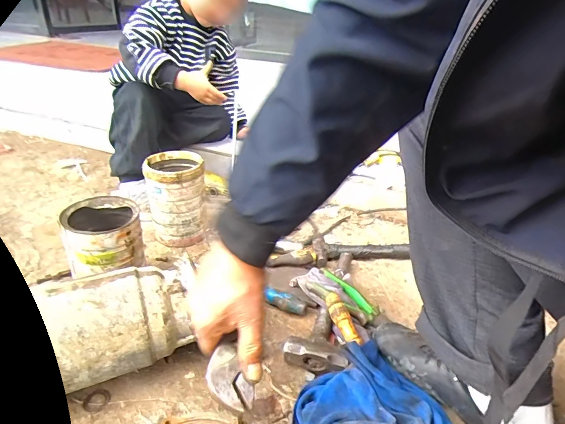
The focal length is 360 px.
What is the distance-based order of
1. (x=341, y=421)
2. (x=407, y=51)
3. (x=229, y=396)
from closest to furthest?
(x=407, y=51) → (x=229, y=396) → (x=341, y=421)

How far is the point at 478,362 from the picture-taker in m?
0.433

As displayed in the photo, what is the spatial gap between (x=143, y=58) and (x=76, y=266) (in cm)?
55.8

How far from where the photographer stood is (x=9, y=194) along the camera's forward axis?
3.478ft

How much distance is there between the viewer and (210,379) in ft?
1.186

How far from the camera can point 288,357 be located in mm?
571

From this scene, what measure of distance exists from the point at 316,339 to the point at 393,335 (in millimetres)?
124

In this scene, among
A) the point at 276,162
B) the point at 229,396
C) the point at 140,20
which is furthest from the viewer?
the point at 140,20

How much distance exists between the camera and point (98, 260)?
0.620m

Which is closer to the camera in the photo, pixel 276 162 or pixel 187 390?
pixel 276 162

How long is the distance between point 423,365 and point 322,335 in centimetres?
15.7

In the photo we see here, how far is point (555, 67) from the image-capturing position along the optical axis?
0.156 meters

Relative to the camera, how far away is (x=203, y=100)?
95.8cm

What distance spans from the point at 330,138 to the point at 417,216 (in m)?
0.243

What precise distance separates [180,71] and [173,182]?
12.99 inches

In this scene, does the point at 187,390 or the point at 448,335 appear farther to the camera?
the point at 187,390

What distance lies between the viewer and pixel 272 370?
1.925 feet

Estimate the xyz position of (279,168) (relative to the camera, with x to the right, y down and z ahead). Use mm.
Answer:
(-2, -38, 324)

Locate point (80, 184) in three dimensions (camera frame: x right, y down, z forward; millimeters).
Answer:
(-630, -86, 1139)

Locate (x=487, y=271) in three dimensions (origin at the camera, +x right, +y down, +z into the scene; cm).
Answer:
(24.2, 7.0, 43.1)

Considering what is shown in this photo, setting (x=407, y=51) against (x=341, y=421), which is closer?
(x=407, y=51)

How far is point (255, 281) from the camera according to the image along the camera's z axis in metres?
0.371

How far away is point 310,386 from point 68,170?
110.2 cm
